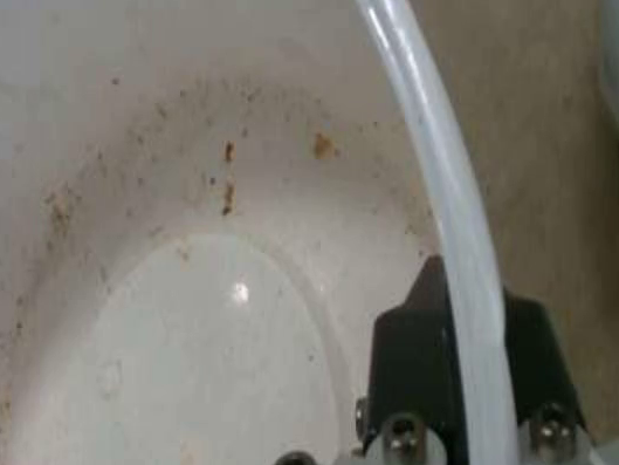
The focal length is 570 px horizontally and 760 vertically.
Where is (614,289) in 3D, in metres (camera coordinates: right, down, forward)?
(0.386, 0.055, 0.673)

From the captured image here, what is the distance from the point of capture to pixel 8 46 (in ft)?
0.705

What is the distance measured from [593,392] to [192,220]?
23.95 inches

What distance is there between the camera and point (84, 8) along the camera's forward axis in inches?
8.24

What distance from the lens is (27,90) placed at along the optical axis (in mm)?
220

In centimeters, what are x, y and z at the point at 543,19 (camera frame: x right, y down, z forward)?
(34.5, -23.5, 80.5)

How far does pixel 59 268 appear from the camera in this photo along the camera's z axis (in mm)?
232

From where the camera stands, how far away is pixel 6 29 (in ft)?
0.698

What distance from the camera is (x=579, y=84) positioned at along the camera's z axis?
0.753 m

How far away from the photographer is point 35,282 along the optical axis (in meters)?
0.233

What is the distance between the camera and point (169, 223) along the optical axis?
22.3 cm

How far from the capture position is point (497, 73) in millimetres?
823

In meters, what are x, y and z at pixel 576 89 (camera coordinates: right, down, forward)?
(0.372, -0.150, 0.755)
